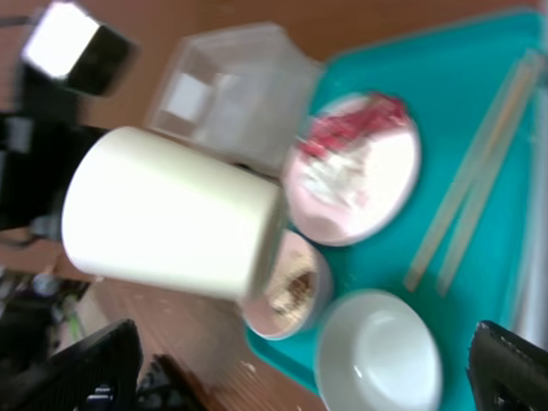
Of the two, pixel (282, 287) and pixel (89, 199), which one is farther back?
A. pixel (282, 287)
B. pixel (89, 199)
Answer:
A
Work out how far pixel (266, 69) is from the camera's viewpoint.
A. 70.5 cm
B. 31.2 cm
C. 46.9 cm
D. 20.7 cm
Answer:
C
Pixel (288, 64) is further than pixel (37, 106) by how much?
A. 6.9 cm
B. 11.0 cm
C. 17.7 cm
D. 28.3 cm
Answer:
D
